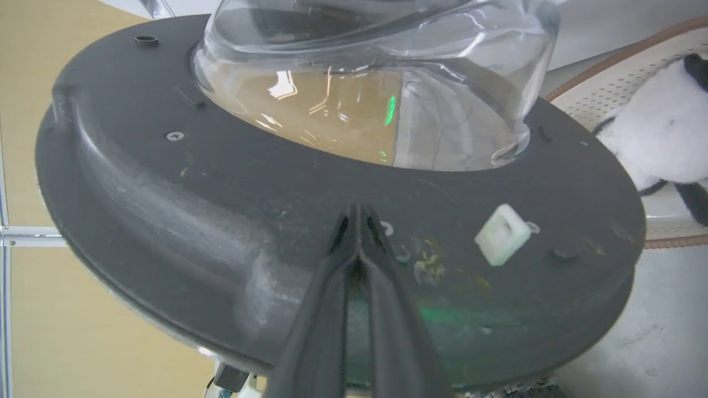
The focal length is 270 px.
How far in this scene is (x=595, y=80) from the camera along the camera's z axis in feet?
1.23

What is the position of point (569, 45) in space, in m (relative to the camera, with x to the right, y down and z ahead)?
(0.353, -0.243, 0.428)

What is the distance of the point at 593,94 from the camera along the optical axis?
0.40 meters

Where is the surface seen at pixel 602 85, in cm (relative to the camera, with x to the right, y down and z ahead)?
(36.2, -15.7, 38.0)

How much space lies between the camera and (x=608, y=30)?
14.80 inches

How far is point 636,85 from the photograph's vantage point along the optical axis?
0.36 m

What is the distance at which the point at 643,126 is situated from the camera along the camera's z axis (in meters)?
0.32

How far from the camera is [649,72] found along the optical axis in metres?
0.34

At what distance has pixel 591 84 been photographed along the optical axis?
38.0cm

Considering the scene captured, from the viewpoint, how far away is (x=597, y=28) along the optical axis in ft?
1.22

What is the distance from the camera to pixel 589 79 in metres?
0.37
